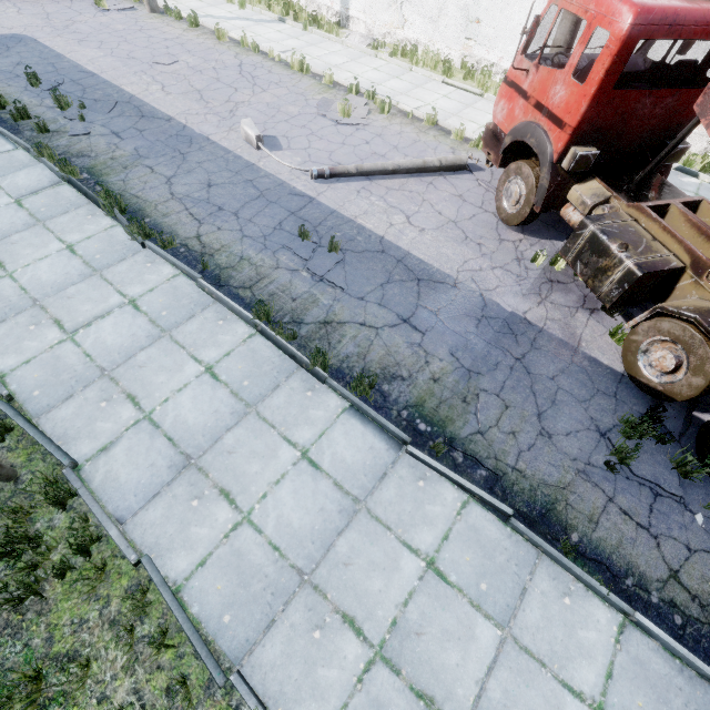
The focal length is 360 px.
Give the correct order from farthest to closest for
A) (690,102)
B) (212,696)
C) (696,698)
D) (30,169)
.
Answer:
(30,169), (690,102), (696,698), (212,696)

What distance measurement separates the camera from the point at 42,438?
4.45 m

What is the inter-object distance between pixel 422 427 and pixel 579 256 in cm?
405

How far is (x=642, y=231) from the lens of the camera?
18.7 ft

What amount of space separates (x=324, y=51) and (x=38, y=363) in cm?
1480

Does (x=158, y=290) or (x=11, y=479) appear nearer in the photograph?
(x=11, y=479)

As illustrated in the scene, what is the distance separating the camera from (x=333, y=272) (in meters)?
6.71

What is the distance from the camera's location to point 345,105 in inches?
405

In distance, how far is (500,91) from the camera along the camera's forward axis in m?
7.26

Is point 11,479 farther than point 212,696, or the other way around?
point 11,479

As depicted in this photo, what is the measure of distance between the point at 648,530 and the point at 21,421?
816 centimetres

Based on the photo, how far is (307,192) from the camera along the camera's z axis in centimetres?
819

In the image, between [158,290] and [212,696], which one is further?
[158,290]

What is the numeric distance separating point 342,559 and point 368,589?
42 centimetres

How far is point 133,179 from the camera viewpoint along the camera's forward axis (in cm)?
795

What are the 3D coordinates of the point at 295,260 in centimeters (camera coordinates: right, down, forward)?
(-115, -184, 688)

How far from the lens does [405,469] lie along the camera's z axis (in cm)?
474

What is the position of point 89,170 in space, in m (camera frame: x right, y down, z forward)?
(-5.99, -4.16, 8.00)

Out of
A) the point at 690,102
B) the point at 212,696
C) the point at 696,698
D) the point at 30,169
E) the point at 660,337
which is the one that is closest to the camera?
the point at 212,696

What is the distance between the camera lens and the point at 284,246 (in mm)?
7066

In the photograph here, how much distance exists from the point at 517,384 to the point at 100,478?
19.5 feet

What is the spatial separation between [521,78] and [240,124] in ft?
23.3

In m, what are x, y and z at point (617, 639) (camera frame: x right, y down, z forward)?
(2.86, 3.10, 3.87)
